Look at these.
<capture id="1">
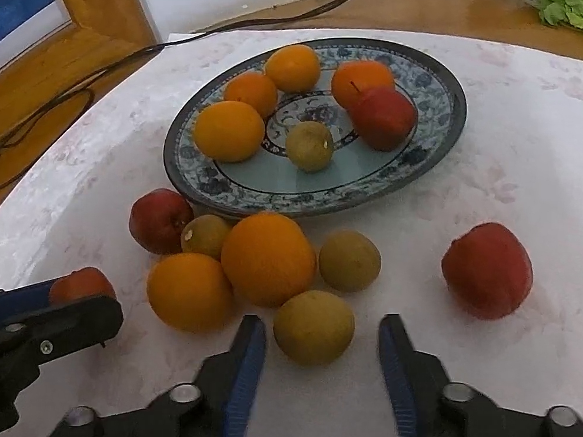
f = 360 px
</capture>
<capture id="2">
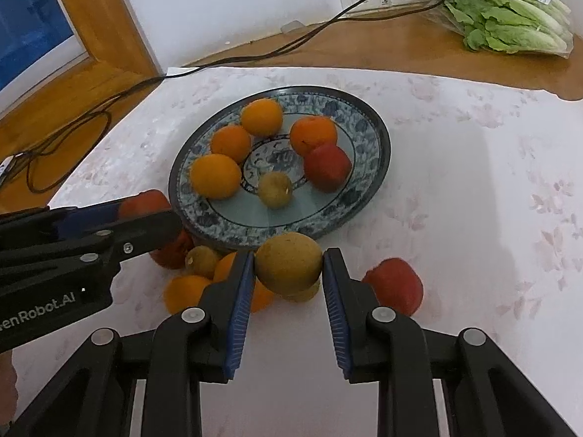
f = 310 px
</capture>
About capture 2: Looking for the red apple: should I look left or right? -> right
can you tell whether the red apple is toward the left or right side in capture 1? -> left
